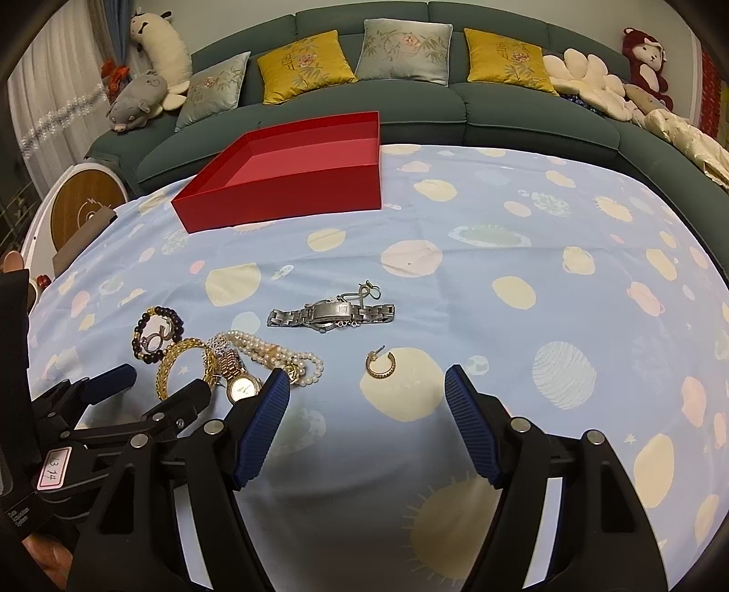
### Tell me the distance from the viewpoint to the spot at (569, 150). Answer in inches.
About 27.4 inches.

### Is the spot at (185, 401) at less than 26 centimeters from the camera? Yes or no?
Yes.

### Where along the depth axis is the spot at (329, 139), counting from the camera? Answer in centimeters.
41.3 centimeters.

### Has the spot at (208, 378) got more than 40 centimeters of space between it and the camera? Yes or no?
No.

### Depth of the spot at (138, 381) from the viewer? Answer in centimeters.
16.2 centimeters or so.

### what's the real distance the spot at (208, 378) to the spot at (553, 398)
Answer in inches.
Roughly 8.4 inches in a straight line.

